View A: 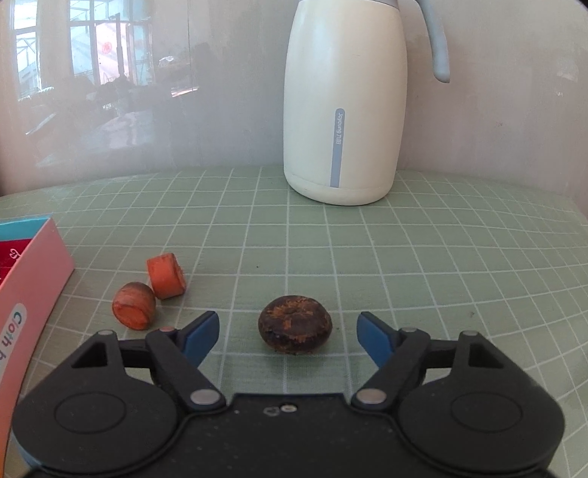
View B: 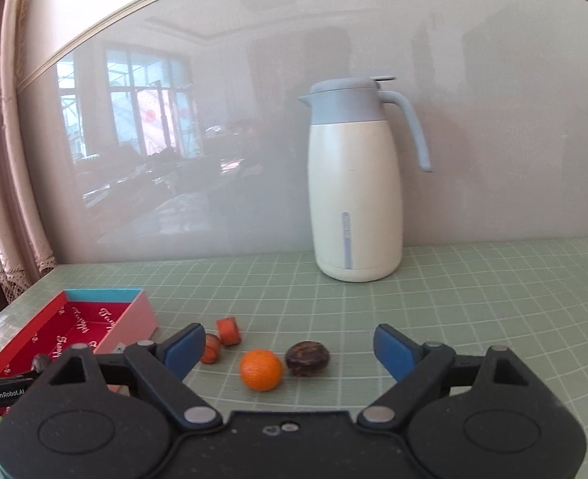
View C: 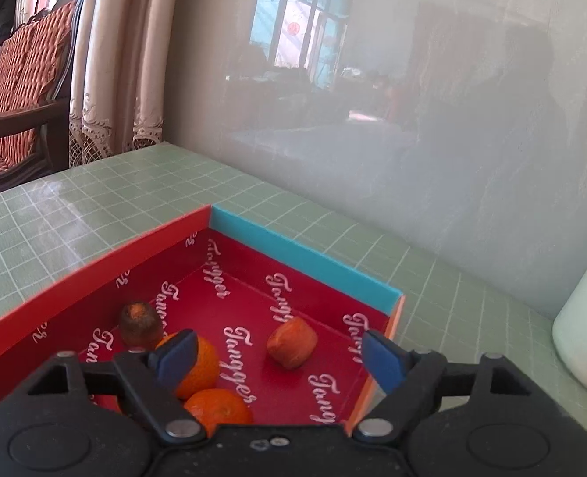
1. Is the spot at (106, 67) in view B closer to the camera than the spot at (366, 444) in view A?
no
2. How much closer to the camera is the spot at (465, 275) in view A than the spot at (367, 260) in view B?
17.7 centimetres
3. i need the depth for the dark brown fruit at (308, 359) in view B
around 25.2 centimetres
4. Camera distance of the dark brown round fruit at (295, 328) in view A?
around 14.1 centimetres
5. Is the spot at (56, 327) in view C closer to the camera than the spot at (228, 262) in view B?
yes
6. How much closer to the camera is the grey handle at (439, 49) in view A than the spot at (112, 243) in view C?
8.0 centimetres
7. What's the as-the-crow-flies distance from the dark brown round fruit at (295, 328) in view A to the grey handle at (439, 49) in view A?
around 27.9 centimetres
